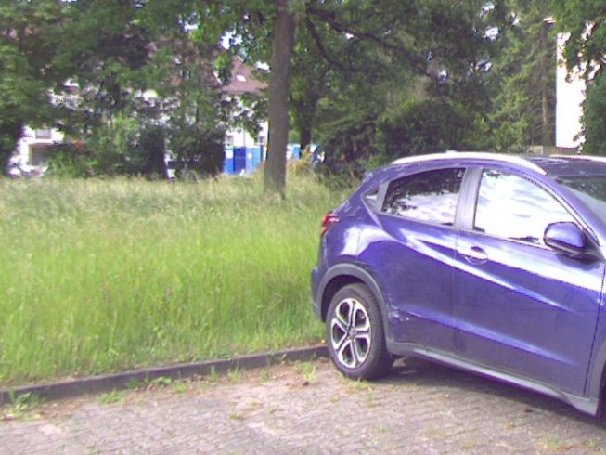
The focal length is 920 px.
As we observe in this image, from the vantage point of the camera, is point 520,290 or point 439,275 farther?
point 439,275

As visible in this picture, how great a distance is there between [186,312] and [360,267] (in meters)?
1.64

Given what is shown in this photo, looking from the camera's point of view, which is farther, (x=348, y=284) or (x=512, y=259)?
(x=348, y=284)

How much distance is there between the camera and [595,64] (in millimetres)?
31735

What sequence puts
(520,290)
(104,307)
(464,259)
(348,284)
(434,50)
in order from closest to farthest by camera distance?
1. (520,290)
2. (464,259)
3. (348,284)
4. (104,307)
5. (434,50)

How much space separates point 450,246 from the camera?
573 centimetres

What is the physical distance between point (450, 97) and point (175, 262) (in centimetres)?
2207

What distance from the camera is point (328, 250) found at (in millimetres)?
6819

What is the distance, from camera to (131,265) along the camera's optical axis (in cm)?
749

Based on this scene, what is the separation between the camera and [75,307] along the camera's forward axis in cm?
697

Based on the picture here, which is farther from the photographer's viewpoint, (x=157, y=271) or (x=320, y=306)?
(x=157, y=271)

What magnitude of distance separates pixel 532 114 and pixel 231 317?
220 feet

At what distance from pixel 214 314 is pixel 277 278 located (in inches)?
29.1

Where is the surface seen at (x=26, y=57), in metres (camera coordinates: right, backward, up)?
(-13.54, -47.46, 8.20)

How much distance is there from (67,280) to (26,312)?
1.18 feet

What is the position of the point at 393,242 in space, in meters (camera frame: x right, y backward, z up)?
(0.62, -6.25, -0.10)

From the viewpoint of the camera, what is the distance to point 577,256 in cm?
495

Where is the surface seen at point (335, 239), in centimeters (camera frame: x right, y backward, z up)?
(25, -678, -8)

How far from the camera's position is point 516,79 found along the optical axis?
67076mm

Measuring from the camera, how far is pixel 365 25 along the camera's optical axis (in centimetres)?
2610

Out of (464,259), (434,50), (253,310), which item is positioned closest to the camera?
(464,259)

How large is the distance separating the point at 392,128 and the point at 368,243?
25.7m

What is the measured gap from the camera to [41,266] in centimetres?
743
